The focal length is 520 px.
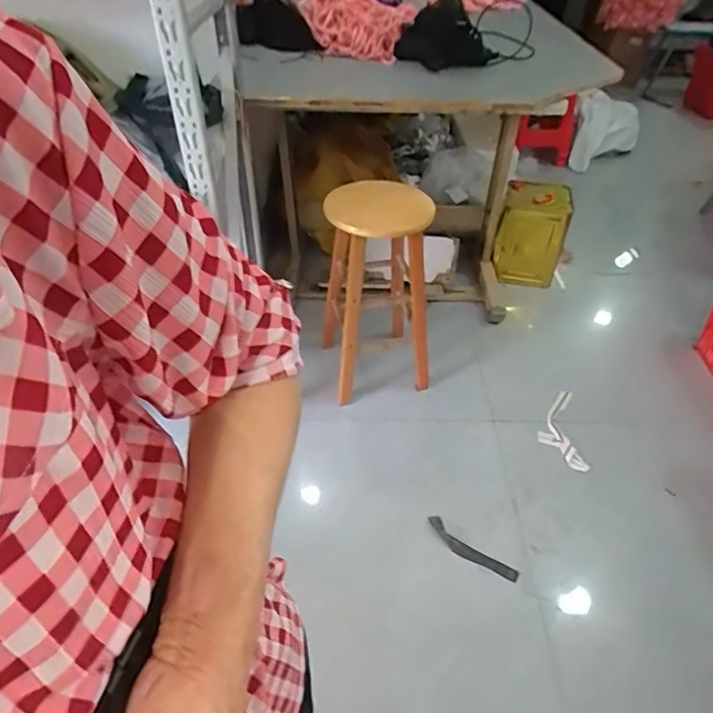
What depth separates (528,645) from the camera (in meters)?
1.094

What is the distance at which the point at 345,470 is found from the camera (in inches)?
55.58

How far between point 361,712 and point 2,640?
1.066 metres

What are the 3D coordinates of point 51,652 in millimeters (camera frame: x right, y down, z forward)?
(-109, 106, 185)

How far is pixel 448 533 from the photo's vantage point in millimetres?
1279

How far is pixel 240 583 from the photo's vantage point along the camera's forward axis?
0.247 m

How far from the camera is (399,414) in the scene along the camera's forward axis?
1.572 m

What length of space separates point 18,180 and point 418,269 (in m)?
1.425

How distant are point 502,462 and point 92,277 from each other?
136.6cm

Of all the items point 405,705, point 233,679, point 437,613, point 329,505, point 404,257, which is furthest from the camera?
point 404,257

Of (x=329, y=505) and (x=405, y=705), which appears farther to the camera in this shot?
(x=329, y=505)

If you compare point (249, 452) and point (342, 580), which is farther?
point (342, 580)

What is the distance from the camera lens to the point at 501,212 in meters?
2.018

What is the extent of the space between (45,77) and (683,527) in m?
1.619

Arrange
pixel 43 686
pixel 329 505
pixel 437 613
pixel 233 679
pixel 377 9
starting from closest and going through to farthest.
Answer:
pixel 43 686 < pixel 233 679 < pixel 437 613 < pixel 329 505 < pixel 377 9

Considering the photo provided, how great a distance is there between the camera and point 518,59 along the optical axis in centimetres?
154.6

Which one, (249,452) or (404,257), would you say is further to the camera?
(404,257)

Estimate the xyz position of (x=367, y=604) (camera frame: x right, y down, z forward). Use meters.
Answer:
(0.026, 0.568, 1.186)

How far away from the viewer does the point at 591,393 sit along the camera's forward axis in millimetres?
1698

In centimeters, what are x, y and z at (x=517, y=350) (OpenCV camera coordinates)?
(57.8, -2.3, 185.6)

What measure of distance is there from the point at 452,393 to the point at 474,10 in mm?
1715

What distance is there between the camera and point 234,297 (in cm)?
26.5

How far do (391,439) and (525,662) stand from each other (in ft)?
2.078
